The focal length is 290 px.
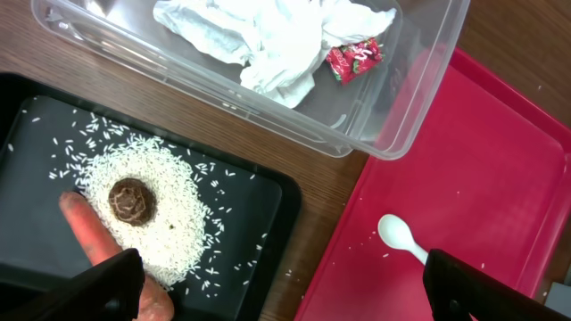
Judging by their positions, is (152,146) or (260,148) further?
(260,148)

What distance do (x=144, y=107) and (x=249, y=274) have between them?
0.643ft

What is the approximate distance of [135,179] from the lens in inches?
10.51

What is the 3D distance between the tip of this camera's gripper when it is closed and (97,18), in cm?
18.1

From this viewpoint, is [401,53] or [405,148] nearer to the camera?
[405,148]

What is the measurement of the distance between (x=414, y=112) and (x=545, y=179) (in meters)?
0.308

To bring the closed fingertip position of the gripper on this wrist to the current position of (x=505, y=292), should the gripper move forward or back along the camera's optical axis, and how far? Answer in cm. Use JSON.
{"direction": "back", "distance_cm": 3.0}

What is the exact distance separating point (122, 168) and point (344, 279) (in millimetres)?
259

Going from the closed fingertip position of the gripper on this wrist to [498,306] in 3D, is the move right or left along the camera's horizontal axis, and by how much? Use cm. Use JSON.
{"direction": "right", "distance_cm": 4.8}

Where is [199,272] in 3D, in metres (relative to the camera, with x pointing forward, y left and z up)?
(0.289, 0.087, -0.111)

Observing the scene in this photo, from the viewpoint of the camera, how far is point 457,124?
0.353m

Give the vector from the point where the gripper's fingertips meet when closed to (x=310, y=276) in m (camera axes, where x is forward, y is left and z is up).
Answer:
(0.225, -0.029, -0.094)

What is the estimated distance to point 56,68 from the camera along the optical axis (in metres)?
0.255

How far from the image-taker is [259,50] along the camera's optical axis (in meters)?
0.262

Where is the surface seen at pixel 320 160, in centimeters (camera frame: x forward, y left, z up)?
(31.7, -3.8, 0.0)

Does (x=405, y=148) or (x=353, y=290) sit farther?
(x=353, y=290)

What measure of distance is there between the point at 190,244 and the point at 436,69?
27.0 cm

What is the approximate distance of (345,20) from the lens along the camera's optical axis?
28.1 cm

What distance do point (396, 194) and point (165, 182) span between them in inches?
9.94

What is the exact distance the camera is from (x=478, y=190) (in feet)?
1.198

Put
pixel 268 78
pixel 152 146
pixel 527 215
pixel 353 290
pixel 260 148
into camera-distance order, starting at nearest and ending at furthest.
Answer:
1. pixel 268 78
2. pixel 152 146
3. pixel 260 148
4. pixel 353 290
5. pixel 527 215

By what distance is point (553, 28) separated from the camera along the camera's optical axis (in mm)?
388

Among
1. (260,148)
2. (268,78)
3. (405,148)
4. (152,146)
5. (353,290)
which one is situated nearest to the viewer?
(405,148)

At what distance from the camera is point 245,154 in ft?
0.976

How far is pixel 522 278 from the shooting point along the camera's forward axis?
38.7cm

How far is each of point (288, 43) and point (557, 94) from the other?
392 millimetres

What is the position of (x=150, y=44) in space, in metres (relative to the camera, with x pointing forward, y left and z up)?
(0.175, 0.083, 0.071)
